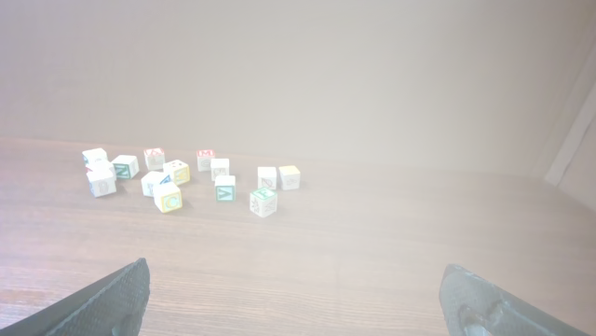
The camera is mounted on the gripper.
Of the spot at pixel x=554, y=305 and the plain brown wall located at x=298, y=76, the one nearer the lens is the spot at pixel x=554, y=305.
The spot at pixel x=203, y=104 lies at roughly 59.7 centimeters from the camera.
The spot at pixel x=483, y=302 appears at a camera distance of 7.4 centimeters.
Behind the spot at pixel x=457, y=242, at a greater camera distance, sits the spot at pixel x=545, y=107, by 16.9 centimeters.
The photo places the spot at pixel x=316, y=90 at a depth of 58.3 centimeters.
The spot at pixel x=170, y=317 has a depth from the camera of 28.3 centimeters.
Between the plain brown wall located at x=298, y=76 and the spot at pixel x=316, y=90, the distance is 4.3 centimeters.
